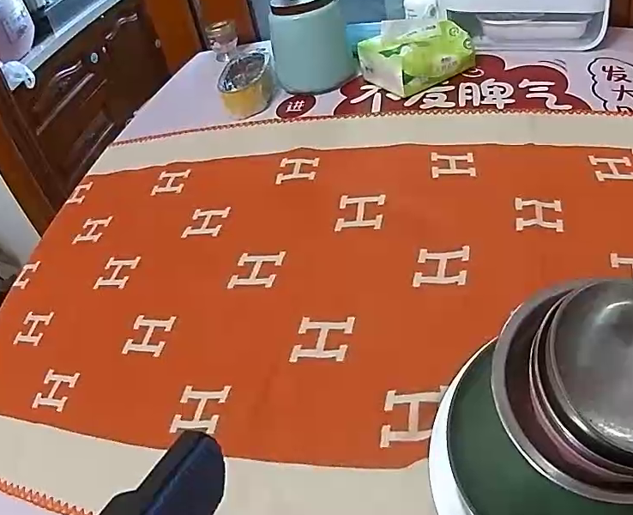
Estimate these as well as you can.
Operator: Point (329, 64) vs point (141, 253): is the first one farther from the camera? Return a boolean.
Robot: true
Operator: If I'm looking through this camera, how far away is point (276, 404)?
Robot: Depth: 384 mm.
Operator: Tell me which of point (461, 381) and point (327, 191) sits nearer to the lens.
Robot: Point (461, 381) sits closer.
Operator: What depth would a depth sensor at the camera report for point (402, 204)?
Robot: 504 mm.
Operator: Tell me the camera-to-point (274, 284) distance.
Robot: Around 471 mm.
